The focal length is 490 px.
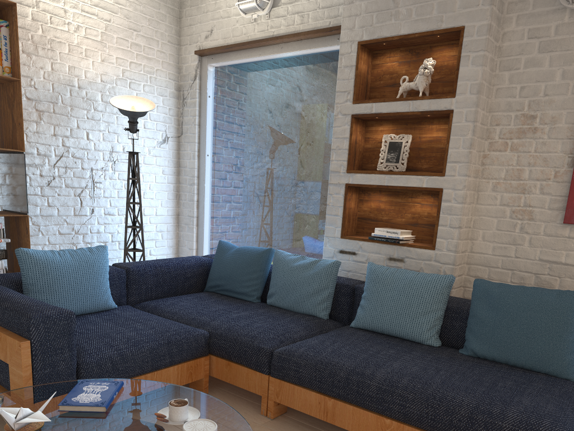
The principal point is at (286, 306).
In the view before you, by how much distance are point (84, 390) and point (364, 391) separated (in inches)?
45.9

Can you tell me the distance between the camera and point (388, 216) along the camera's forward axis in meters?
3.35

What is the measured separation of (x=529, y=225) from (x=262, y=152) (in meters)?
2.20

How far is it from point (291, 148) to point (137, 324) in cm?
199

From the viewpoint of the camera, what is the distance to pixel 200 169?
4461mm

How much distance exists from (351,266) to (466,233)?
78cm

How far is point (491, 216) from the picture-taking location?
9.65 feet

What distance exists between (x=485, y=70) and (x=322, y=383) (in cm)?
195

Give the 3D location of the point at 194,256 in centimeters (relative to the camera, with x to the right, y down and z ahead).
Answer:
(-71, -38, 376)

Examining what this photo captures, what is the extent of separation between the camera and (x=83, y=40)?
368 centimetres

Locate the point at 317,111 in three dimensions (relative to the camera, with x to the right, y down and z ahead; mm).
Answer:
(231, -1470, 3693)

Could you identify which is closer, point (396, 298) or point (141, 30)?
point (396, 298)

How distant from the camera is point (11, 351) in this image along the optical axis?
2023 millimetres

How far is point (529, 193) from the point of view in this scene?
280 centimetres

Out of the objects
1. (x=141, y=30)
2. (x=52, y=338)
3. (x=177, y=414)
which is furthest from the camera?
(x=141, y=30)

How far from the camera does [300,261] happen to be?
3241 millimetres

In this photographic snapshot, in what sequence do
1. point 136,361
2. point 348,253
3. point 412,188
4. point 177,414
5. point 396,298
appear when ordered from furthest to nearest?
point 348,253
point 412,188
point 396,298
point 136,361
point 177,414

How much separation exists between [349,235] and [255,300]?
807mm

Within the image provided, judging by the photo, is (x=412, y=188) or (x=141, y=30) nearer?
(x=412, y=188)

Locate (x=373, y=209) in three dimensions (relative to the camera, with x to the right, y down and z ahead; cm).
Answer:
(60, -68, 341)

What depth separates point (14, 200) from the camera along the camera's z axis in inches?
129

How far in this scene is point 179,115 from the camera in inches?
176

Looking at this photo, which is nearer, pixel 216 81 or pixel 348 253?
pixel 348 253
